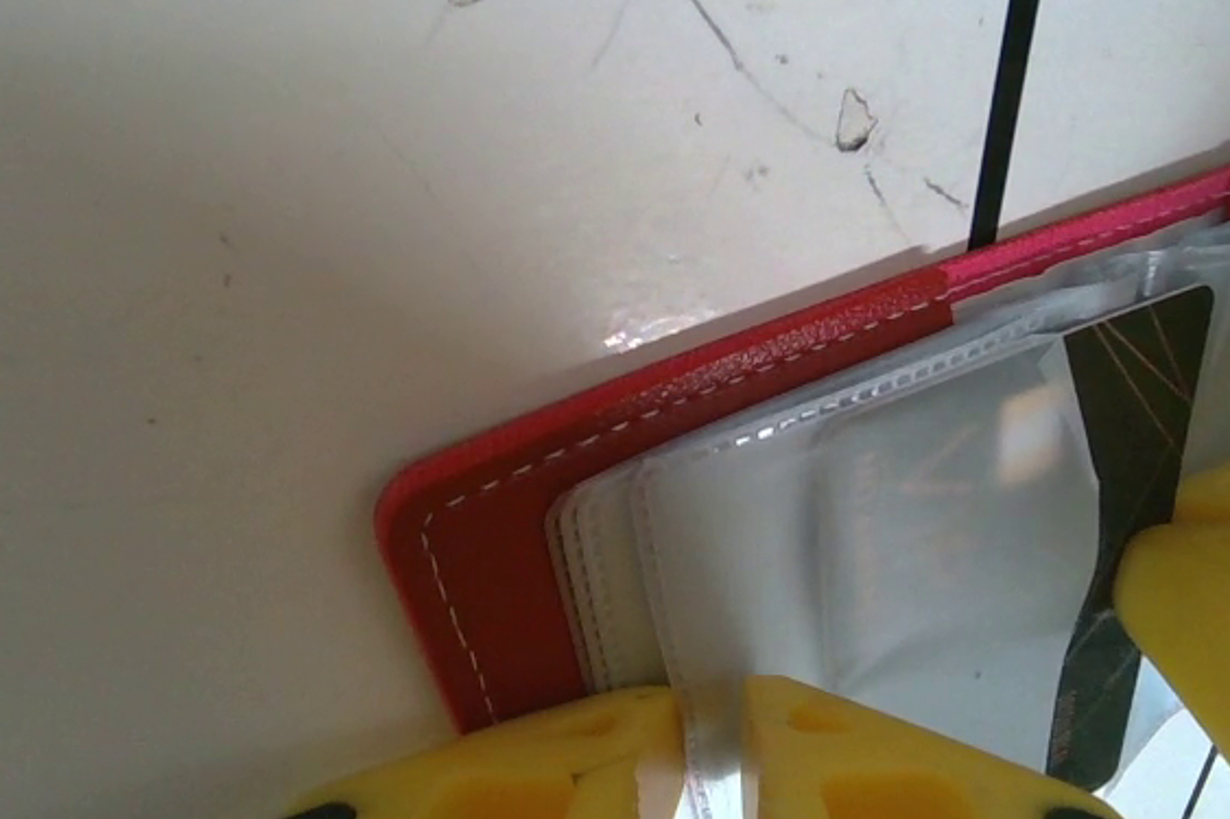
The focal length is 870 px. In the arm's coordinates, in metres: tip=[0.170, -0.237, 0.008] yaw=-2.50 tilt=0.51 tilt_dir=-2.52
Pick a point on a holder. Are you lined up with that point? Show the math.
Holder: pixel (501, 571)
Where the gripper would land: (695, 715)
Offset right in the image ≈ -0.019 m
Offset up in the image ≈ 0.025 m
Image right, in the arm's axes = (cos(yaw), sin(yaw)) = (cos(-2.50), sin(-2.50)) = (-0.801, -0.598)
Image up, in the arm's axes = (-sin(yaw), cos(yaw)) = (0.598, -0.801)
Move = offset right × image right + offset up × image up = -0.019 × (-0.801, -0.598) + 0.025 × (0.598, -0.801) = (0.030, -0.009) m
Target = tip + move = (0.170, -0.237) + (0.030, -0.009) = (0.200, -0.246) m
Length of the move = √(0.030² + (-0.009)²) = 0.031 m
Lined up (within 0.02 m)? 0.031 ≥ 0.02, so no
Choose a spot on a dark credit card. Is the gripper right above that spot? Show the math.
Dark credit card: pixel (1121, 483)
Where the gripper would land: (695, 715)
Offset right in the image ≈ 0.060 m
Offset up in the image ≈ 0.014 m
Image right, in the arm's axes = (cos(yaw), sin(yaw)) = (cos(-2.50), sin(-2.50)) = (-0.801, -0.598)
Image up, in the arm's axes = (-sin(yaw), cos(yaw)) = (0.598, -0.801)
Move = offset right × image right + offset up × image up = 0.060 × (-0.801, -0.598) + 0.014 × (0.598, -0.801) = (-0.040, -0.047) m
Target = tip + move = (0.170, -0.237) + (-0.040, -0.047) = (0.130, -0.284) m
Length of the move = √((-0.040)² + (-0.047)²) = 0.062 m
Lined up (within 0.02 m)? 0.062 ≥ 0.02, so no
